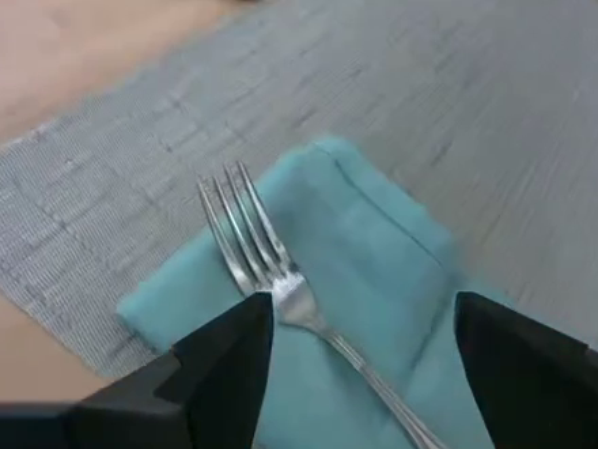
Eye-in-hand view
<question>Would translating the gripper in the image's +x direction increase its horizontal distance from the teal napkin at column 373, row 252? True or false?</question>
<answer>false</answer>
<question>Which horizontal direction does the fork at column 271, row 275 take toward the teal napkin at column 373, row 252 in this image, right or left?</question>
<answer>right</answer>
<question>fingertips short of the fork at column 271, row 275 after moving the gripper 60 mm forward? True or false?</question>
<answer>true</answer>
